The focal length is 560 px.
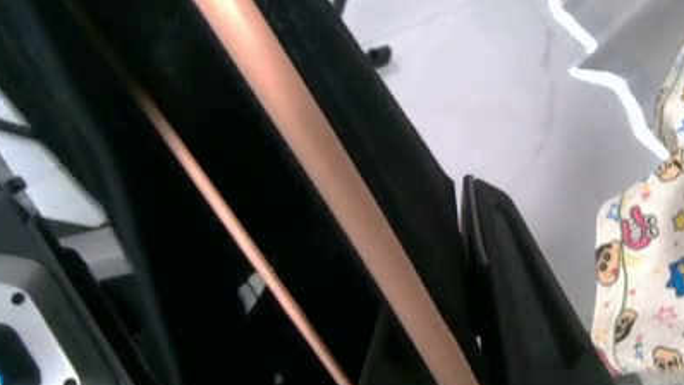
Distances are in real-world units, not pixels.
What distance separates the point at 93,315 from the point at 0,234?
0.078 m

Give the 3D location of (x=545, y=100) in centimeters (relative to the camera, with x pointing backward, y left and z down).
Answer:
(-142.1, -54.4, -24.7)

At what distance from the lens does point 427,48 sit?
4.626 feet

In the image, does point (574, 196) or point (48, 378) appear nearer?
point (48, 378)

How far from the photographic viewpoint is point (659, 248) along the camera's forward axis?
1.934ft

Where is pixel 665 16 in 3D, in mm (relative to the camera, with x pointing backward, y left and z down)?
(-1257, -787, -431)

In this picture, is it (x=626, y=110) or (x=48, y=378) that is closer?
(x=48, y=378)

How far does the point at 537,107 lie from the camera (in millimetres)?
1411

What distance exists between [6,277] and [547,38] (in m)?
1.449

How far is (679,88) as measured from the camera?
62.0 cm

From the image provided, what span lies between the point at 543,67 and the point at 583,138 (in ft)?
0.726

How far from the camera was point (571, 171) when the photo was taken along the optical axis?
1366 mm

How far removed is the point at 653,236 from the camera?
59.8 cm

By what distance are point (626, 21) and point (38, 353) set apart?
1446 mm

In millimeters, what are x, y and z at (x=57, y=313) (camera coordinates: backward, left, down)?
(-363, 174, 75)

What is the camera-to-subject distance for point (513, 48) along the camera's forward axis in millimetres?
1457

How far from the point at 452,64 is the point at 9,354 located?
1.237 m

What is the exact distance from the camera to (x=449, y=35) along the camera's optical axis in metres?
1.436

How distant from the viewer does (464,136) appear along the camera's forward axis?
134.6 cm

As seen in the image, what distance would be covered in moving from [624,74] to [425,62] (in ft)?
1.866
